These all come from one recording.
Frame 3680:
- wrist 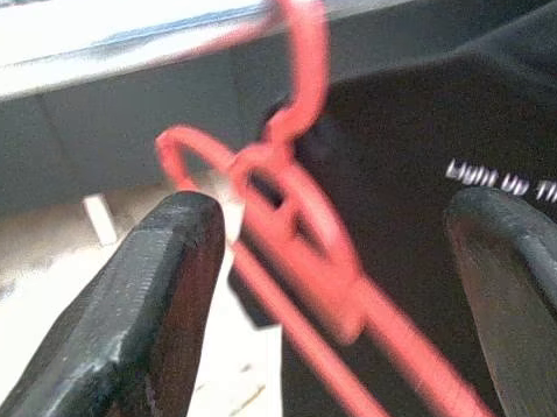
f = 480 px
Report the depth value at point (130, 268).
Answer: 69 mm.
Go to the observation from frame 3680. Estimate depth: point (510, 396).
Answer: 77 mm.
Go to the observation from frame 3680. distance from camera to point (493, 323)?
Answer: 82 mm.
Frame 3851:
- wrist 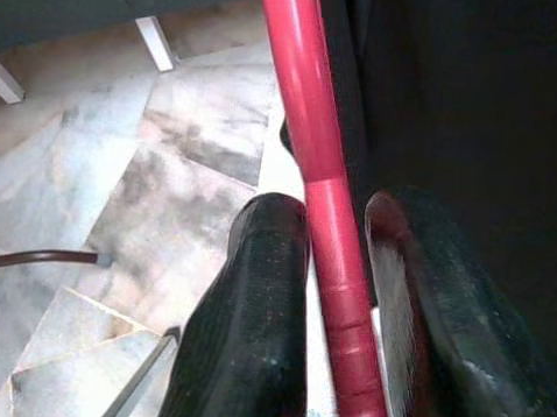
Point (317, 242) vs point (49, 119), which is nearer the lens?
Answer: Point (317, 242).
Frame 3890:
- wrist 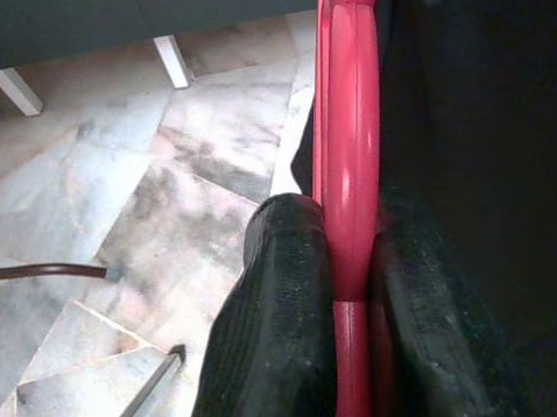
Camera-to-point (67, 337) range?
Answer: 899 mm.
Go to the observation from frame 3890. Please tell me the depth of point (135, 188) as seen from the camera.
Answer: 1058 mm.
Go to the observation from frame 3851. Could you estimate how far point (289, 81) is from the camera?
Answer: 91 mm.
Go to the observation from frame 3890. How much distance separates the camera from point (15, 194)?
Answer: 1105 mm.
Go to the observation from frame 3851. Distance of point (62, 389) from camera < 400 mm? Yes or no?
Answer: No.
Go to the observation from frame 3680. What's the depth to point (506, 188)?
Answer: 231 mm.
